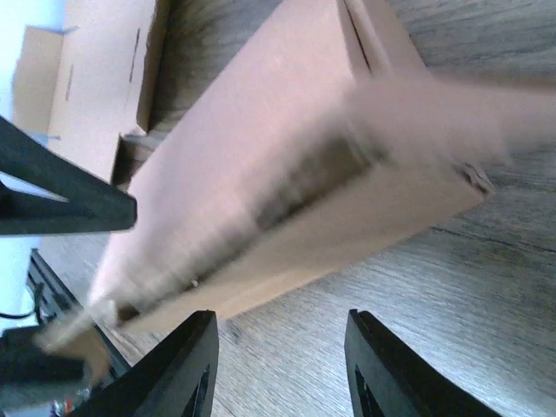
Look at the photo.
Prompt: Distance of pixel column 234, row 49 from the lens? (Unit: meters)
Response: 0.245

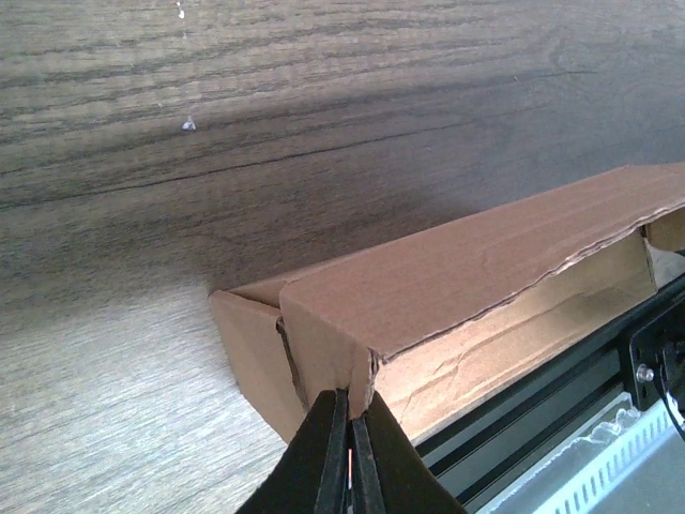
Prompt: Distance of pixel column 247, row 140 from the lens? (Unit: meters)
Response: 0.195

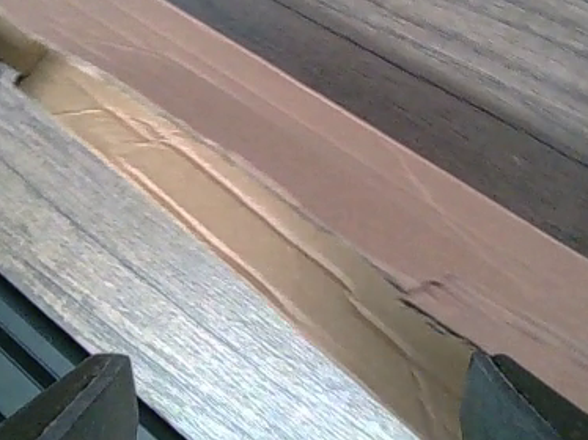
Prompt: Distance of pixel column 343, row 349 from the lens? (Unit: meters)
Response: 0.148

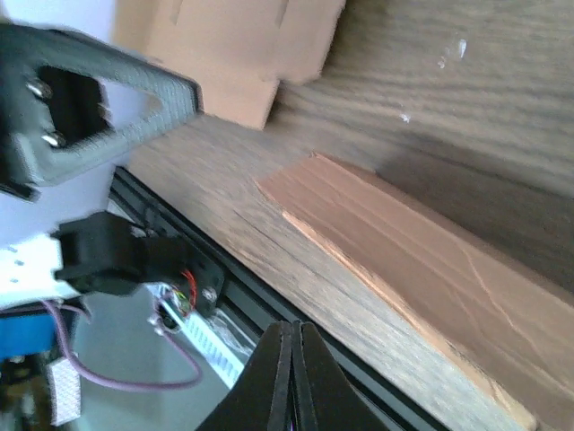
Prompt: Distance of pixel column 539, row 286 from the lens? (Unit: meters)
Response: 0.154

